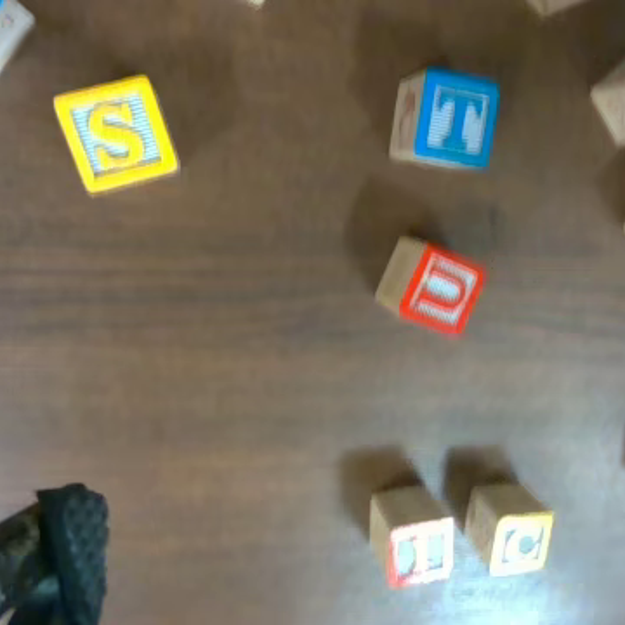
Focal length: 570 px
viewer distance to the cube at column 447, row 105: 20.8 centimetres
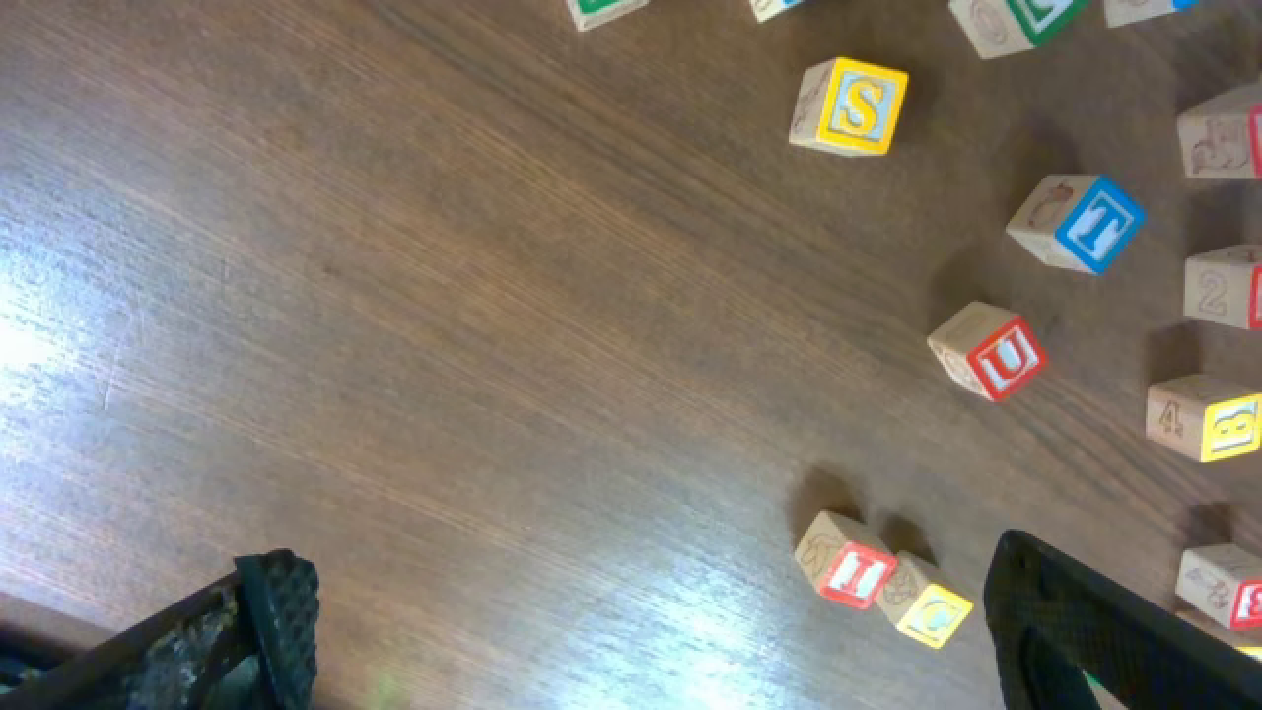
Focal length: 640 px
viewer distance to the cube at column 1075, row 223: 26.4 centimetres
